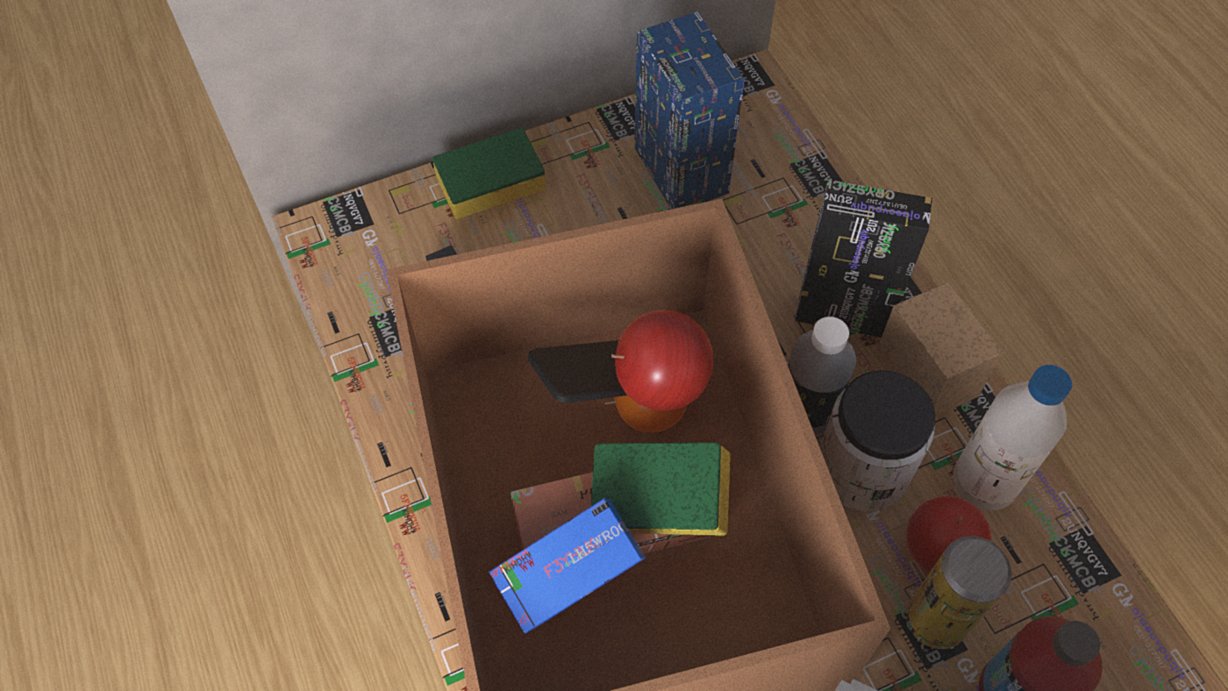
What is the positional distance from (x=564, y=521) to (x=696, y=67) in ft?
1.486

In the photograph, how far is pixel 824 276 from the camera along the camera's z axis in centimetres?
107.2

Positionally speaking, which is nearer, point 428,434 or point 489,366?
point 428,434

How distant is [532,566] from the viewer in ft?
2.811

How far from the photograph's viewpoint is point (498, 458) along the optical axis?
3.500 ft

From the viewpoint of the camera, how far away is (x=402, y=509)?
3.424ft

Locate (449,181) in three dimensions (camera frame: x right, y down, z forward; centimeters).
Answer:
(-17.3, -17.2, 119.9)

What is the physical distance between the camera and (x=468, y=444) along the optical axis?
3.525ft

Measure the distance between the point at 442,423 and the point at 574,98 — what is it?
0.425 m

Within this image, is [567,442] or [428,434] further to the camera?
[567,442]

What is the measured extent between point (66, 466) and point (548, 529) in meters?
1.163

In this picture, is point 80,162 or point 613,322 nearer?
point 613,322

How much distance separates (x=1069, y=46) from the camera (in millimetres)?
2235

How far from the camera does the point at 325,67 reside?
1103 mm

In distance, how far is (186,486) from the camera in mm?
1758

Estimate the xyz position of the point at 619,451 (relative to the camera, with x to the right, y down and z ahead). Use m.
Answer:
(0.005, 0.084, 0.910)

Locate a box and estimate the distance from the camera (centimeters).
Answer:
(862, 255), 103.2 centimeters

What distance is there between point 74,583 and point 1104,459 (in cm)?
156.9
